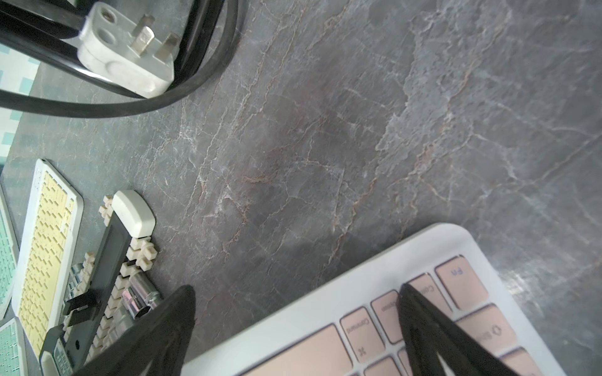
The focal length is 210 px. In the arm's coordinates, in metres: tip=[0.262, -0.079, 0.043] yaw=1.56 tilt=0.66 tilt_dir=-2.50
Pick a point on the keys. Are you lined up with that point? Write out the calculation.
Keys: at (293, 351)
Spot straight below the gripper: (324, 273)
Offset right in the image ≈ -0.005 m
Offset up in the image ≈ -0.025 m
Image right, in the arm's axes = (cos(yaw), sin(yaw)) = (cos(1.56), sin(1.56)) = (0.011, 1.000)
Image up, in the arm's axes = (-sin(yaw), cos(yaw)) = (-1.000, 0.011)
Move = offset right × image right + offset up × image up = -0.005 × (0.011, 1.000) + (-0.025) × (-1.000, 0.011) = (0.025, -0.005) m
Target = tip + move = (0.262, -0.079) + (0.025, -0.005) = (0.287, -0.084) m
Distance to move = √(0.025² + (-0.005)²) = 0.025 m
Lined up (within 0.02 m)? 0.025 ≥ 0.02, so no
